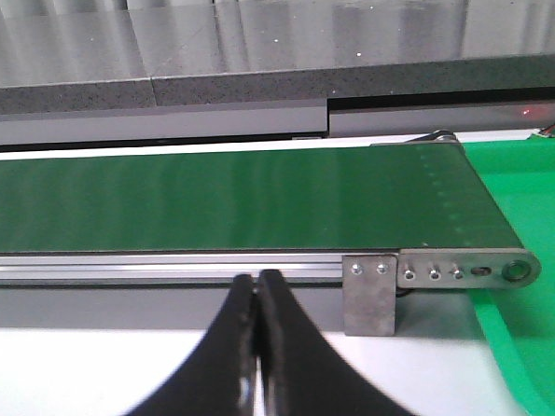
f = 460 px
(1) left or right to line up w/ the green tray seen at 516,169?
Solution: right
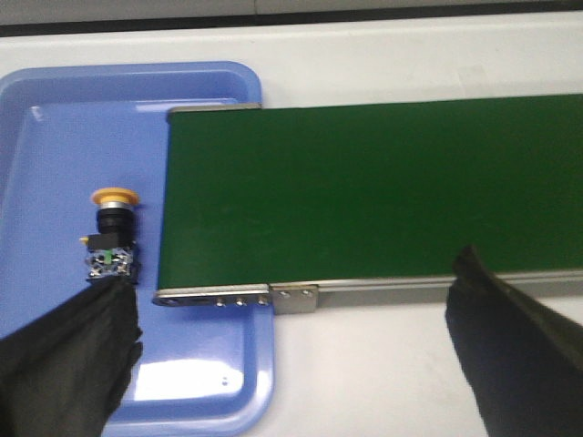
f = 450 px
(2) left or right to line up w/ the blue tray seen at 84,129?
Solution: left
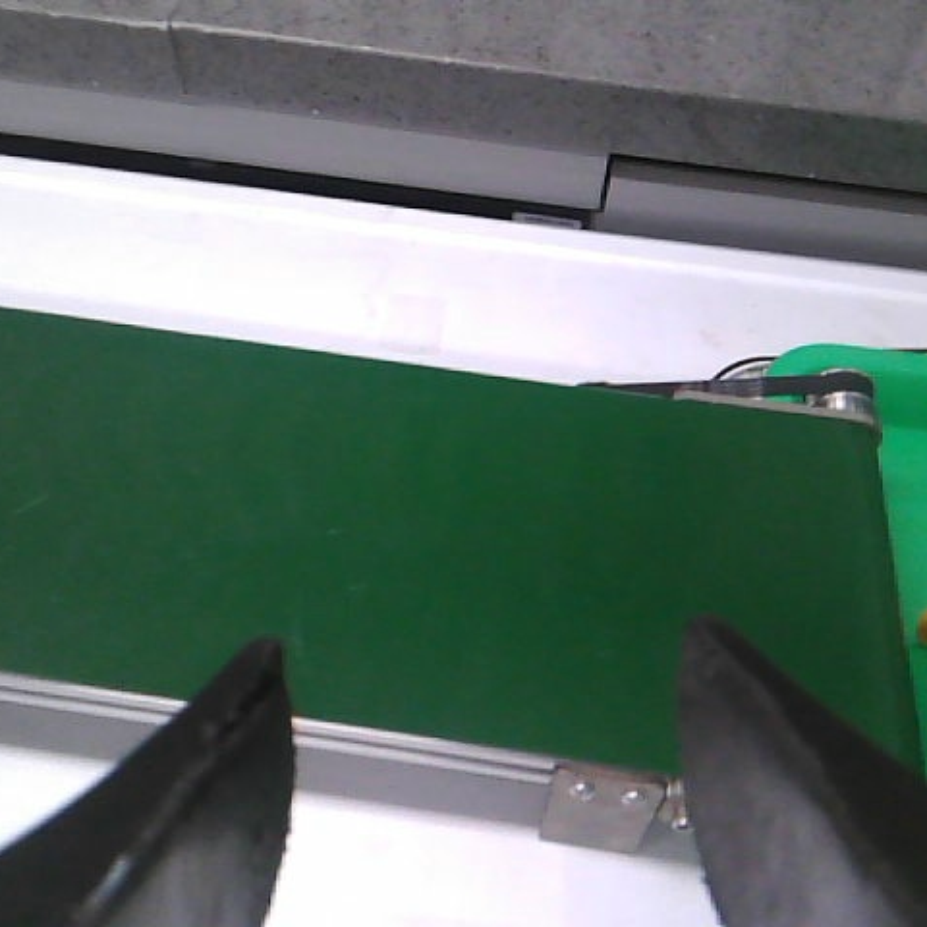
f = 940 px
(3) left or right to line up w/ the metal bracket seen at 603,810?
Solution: right
